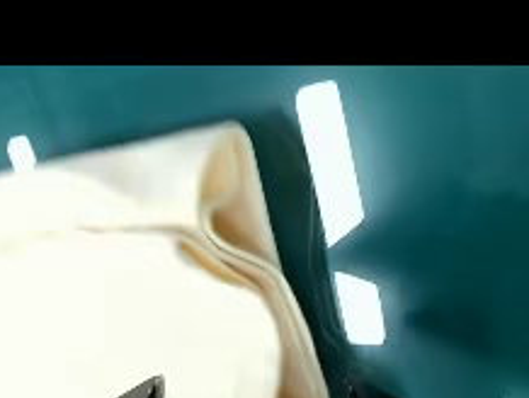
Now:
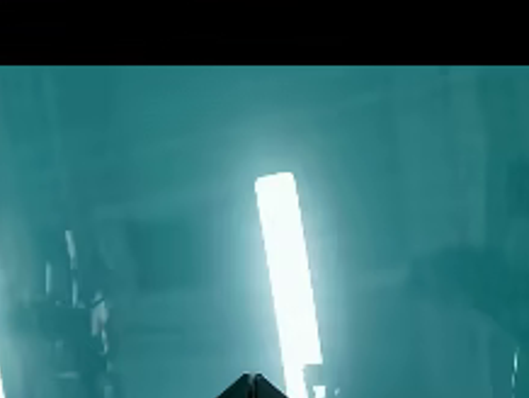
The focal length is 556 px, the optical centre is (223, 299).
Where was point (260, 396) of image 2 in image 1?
on the gripper
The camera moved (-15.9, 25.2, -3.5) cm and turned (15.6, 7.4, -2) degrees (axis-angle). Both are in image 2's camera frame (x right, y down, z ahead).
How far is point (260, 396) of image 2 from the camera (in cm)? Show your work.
Same point in image 1: it moves with the camera, so can't triangulate
Depth ~ 17.0 cm
